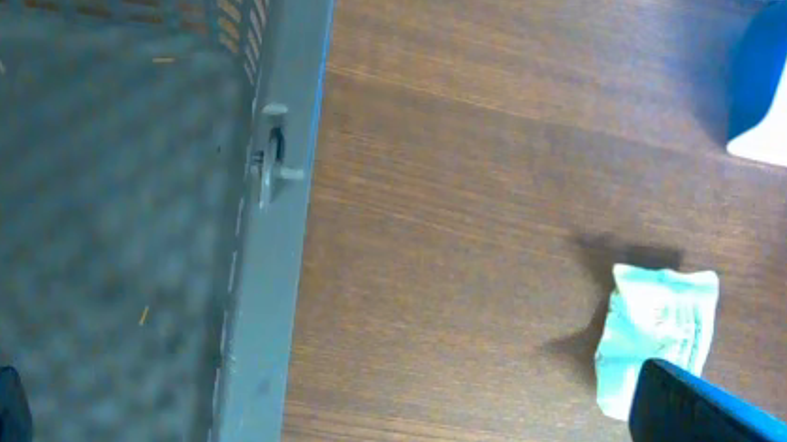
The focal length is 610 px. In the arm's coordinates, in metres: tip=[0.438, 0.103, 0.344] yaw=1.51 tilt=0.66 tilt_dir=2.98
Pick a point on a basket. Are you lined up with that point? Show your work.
Basket: pixel (34, 10)
Where the gripper would land if lowered straight down: (290, 325)
Error right in the image ≈ -0.190 m
Error up in the image ≈ 0.218 m
Image right, in the arm's axes = (cos(yaw), sin(yaw)) = (cos(1.51), sin(1.51)) = (0.061, 0.998)
Image up, in the arm's axes = (-sin(yaw), cos(yaw)) = (-0.998, 0.061)
Move = error right * image right + error up * image up = -0.190 * (0.061, 0.998) + 0.218 * (-0.998, 0.061) = (-0.229, -0.176) m
Target = tip + move = (0.438, 0.103) + (-0.229, -0.176) = (0.209, -0.073) m
Length of the move = sqrt((-0.229)^2 + (-0.176)^2) = 0.289 m
Lined up (within 0.02 m)? 0.289 >= 0.02, so no
